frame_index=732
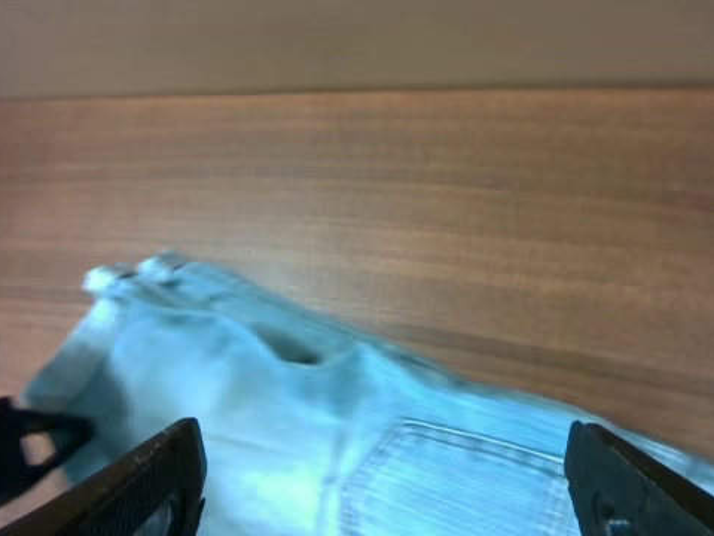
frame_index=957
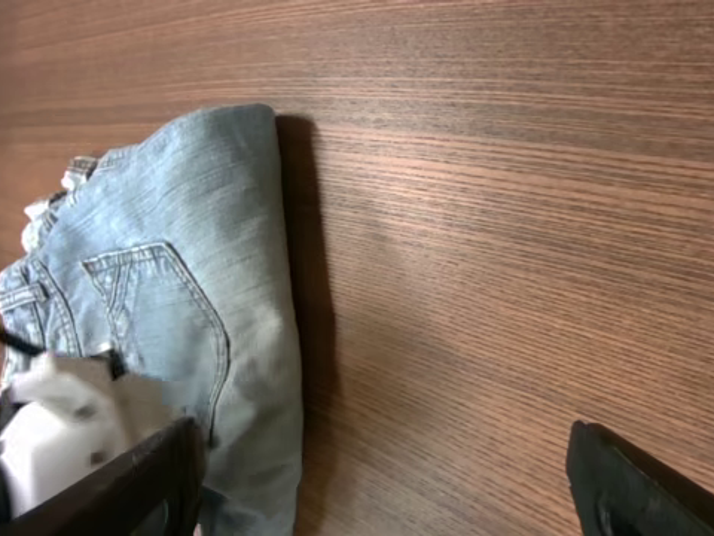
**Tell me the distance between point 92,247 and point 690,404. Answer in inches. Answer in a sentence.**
That's roughly 13.3 inches.

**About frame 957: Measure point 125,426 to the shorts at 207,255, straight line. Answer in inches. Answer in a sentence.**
It comes to 3.6 inches.

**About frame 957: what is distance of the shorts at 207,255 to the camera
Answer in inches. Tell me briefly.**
About 10.1 inches from the camera.

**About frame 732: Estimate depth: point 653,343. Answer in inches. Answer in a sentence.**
That's 11.9 inches.

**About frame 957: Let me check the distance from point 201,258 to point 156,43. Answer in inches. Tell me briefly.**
About 7.1 inches.

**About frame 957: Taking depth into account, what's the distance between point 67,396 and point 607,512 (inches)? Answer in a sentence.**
That's roughly 8.1 inches.

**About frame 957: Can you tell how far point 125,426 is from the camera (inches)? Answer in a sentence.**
I'd estimate 8.0 inches.

